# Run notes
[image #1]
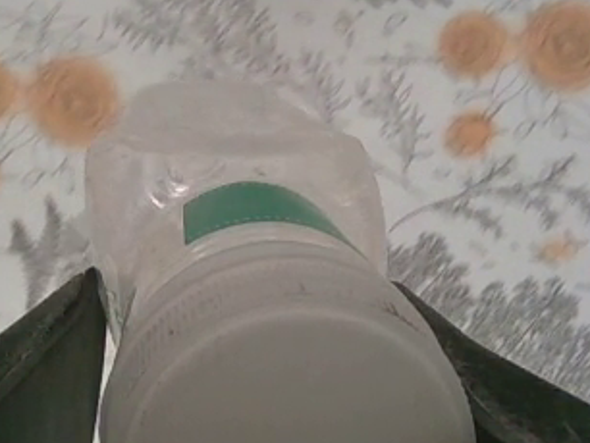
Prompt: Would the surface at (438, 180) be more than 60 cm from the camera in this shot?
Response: no

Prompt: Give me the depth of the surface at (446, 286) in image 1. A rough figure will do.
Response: ~35 cm

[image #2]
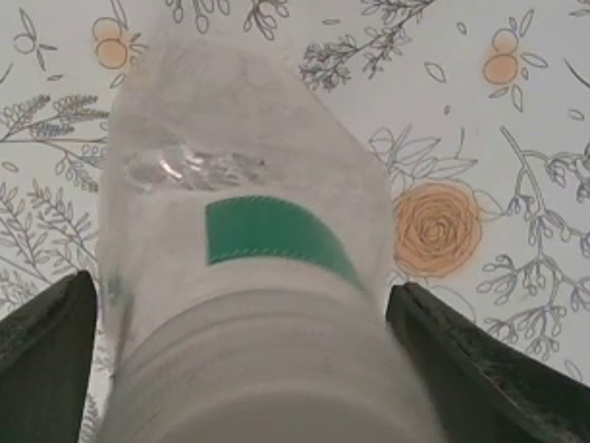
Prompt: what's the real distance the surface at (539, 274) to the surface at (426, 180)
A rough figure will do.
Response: ~6 cm

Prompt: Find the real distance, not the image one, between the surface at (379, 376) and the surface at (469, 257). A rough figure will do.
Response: ~22 cm

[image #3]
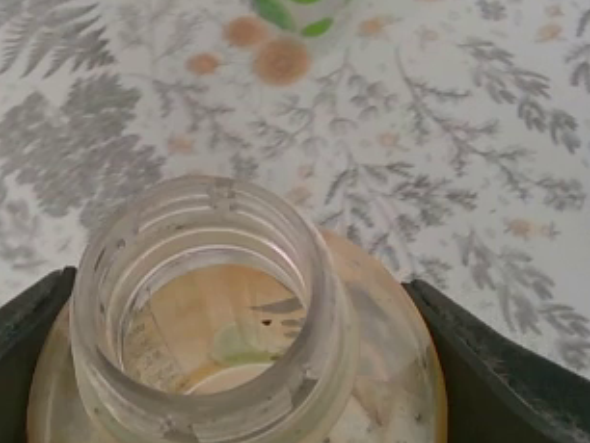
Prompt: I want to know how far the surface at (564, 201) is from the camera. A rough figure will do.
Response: ~45 cm

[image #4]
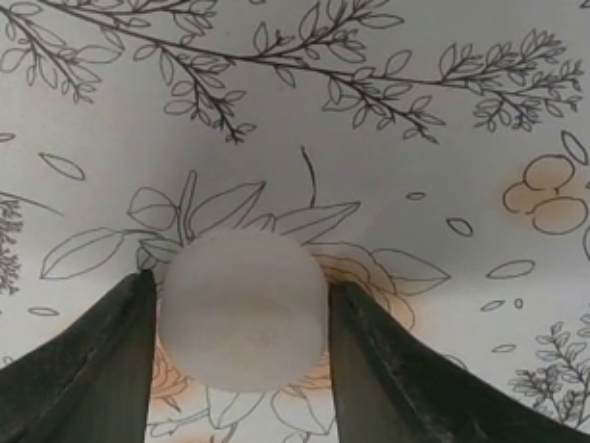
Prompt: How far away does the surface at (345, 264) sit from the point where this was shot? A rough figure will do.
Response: ~15 cm

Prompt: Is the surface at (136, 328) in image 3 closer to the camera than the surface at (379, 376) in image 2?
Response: no

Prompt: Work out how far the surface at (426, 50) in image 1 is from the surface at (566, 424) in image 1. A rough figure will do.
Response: ~27 cm

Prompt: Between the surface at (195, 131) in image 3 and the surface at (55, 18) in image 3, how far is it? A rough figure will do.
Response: ~17 cm

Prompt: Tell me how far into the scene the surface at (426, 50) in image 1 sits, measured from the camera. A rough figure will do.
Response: ~33 cm

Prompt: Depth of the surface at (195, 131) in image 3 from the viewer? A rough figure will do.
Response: ~50 cm

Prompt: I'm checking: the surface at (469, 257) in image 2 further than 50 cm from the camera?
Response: no

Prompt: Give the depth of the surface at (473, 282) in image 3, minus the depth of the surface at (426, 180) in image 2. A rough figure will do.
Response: 14 cm

